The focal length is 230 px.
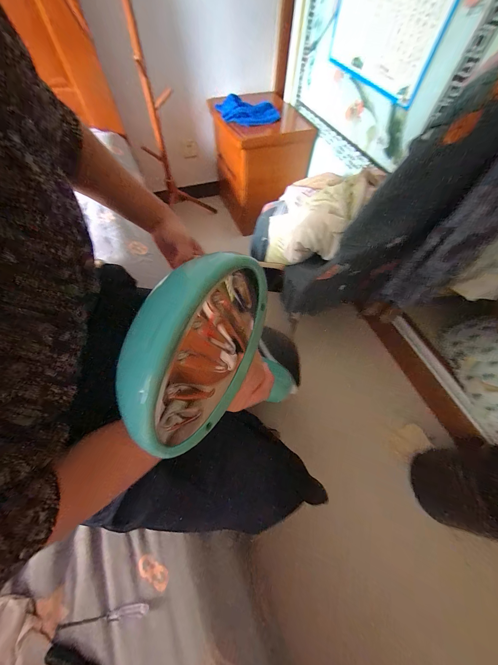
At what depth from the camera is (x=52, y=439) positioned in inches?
9.43

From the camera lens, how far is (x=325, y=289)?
0.78 m

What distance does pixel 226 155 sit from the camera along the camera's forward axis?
119.2 cm

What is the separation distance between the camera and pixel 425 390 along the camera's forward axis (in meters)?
1.01

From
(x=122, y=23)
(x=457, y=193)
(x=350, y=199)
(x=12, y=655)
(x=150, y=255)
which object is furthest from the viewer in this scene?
(x=122, y=23)

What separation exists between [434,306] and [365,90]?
0.84 meters

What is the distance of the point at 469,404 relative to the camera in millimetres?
853

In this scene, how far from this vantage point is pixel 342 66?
90.0 centimetres

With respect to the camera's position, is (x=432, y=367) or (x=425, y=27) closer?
(x=425, y=27)

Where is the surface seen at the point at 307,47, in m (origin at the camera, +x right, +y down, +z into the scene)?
(0.258, -1.261, 1.027)

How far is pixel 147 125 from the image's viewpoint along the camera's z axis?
3.443 feet

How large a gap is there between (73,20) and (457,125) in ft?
4.23

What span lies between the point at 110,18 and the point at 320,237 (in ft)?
3.47

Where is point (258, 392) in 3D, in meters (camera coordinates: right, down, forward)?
(0.010, 0.059, 0.229)

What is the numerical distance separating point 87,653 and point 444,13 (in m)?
1.45

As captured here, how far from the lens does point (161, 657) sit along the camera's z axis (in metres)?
0.32

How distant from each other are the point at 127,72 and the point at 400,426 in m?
1.75

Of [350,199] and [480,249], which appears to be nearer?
[480,249]

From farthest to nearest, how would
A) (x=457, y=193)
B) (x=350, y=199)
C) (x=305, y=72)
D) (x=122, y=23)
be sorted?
1. (x=305, y=72)
2. (x=122, y=23)
3. (x=350, y=199)
4. (x=457, y=193)

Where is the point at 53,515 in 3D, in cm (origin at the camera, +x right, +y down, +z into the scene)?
(-18.0, 16.8, 21.4)

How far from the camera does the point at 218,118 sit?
1124 mm

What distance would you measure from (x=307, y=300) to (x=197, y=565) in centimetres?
73.9
